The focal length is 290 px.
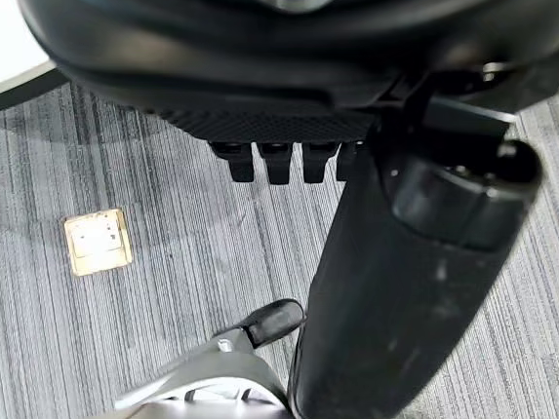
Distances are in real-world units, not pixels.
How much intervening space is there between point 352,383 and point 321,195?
0.571 m

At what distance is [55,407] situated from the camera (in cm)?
57.9

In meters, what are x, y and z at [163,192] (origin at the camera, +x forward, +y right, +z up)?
(0.639, -0.238, 0.035)

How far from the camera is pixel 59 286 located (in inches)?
24.27

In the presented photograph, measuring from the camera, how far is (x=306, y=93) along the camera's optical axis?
0.055 meters

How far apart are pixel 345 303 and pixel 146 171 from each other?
66.2 cm

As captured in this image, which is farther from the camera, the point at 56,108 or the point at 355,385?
the point at 56,108

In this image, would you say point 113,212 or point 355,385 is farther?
point 113,212

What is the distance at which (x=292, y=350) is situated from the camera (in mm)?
577

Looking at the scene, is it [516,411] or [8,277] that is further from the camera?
[8,277]

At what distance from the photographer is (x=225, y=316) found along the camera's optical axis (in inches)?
23.39

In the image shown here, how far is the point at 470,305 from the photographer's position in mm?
51

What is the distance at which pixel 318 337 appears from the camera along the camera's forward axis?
0.068m

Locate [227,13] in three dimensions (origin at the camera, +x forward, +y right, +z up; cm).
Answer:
(4.5, -0.7, 2.8)

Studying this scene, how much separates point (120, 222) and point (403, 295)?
0.672m

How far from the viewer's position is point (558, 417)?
20.78 inches

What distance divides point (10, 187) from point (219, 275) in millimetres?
466

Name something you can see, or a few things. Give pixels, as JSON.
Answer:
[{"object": "small square brass-coloured floor plate", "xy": [98, 241]}]
